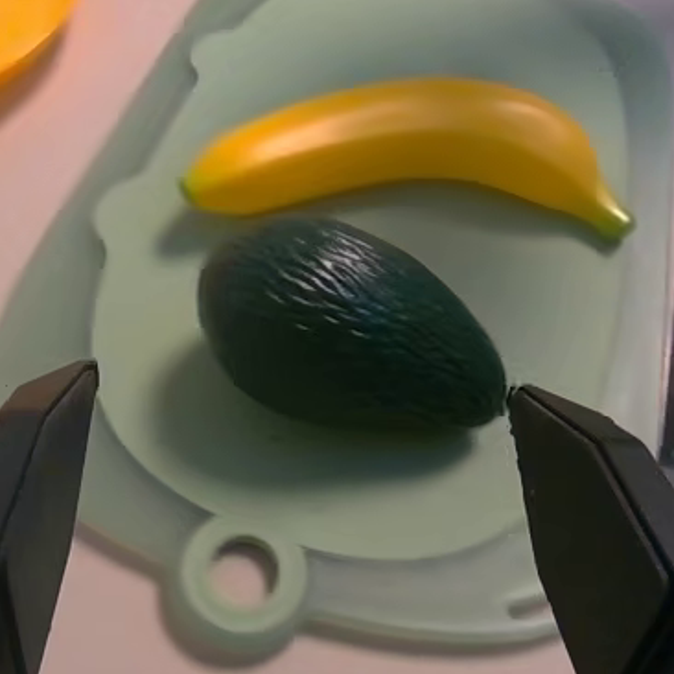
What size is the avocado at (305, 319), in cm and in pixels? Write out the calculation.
True span ≈ 8.2 cm
Edge pixels: (200, 306), (492, 343)
Apparent span = √((492 - 200)² + (343 - 306)²) = 294 px
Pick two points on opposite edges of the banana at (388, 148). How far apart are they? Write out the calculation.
True span ≈ 13.6 cm
Edge pixels: (219, 138), (595, 162)
Apparent span = √((595 - 219)² + (162 - 138)²) = 377 px
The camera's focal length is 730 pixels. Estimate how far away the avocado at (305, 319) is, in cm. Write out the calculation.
Depth = focal length × true span / apparent span = 730 × 8.2 / 294 = 20.4 cm
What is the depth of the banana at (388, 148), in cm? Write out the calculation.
Depth = focal length × true span / apparent span = 730 × 13.6 / 377 = 26.3 cm
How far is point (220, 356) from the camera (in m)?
0.21
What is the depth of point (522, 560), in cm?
20.2
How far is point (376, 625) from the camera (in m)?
0.20
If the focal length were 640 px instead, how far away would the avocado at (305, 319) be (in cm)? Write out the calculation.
Depth = focal length × true span / apparent span = 640 × 8.2 / 294 = 17.9 cm
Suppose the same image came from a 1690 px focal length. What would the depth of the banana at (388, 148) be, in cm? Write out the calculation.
Depth = focal length × true span / apparent span = 1690 × 13.6 / 377 = 61.0 cm
